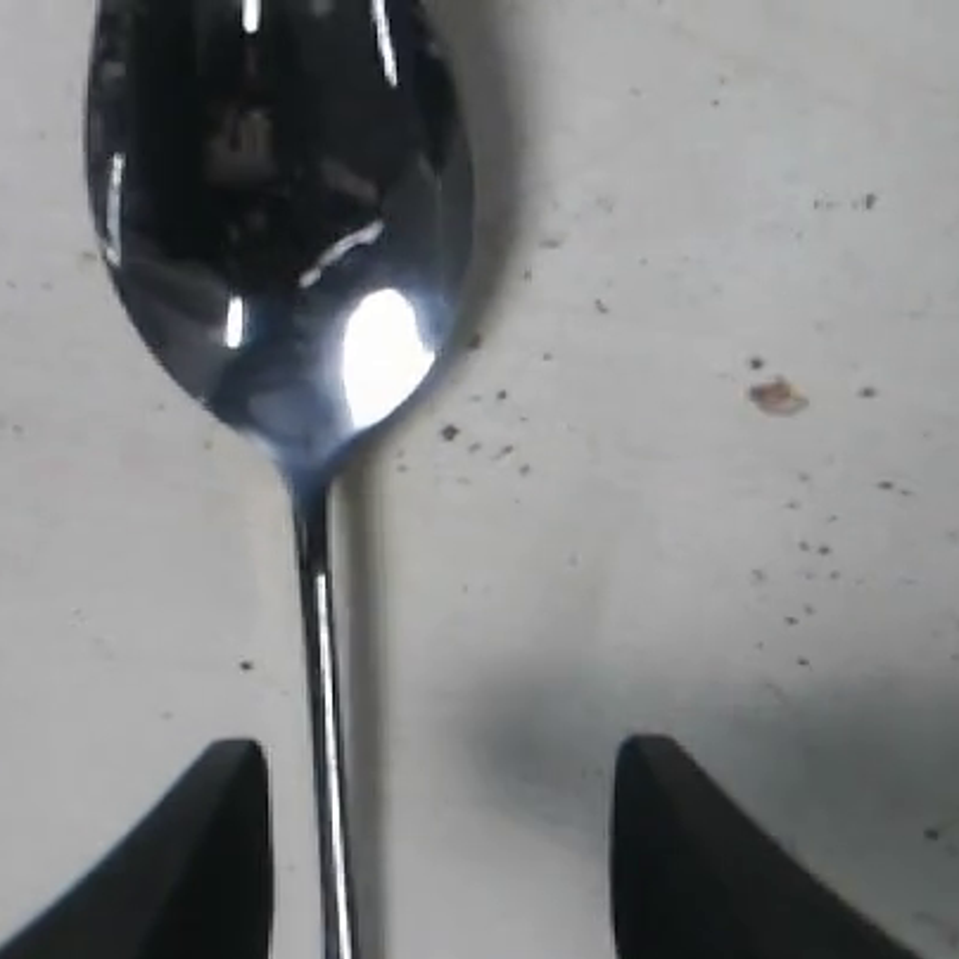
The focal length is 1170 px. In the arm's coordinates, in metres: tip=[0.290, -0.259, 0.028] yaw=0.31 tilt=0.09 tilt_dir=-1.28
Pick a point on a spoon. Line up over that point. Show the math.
Spoon: pixel (278, 164)
Going straight down, the gripper lands at: (441, 655)
Offset right in the image ≈ -0.016 m
Offset up in the image ≈ 0.062 m
Image right, in the arm's axes = (cos(yaw), sin(yaw)) = (cos(0.31), sin(0.31)) = (0.952, 0.305)
Image up, in the arm's axes = (-sin(yaw), cos(yaw)) = (-0.305, 0.952)
Move = offset right * image right + offset up * image up = -0.016 * (0.952, 0.305) + 0.062 * (-0.305, 0.952) = (-0.034, 0.054) m
Goal = tip + move = (0.290, -0.259) + (-0.034, 0.054) = (0.256, -0.205) m
Length of the move = sqrt((-0.034)^2 + 0.054^2) = 0.064 m
Already lined up (within 0.02 m)? 0.064 >= 0.02, so no
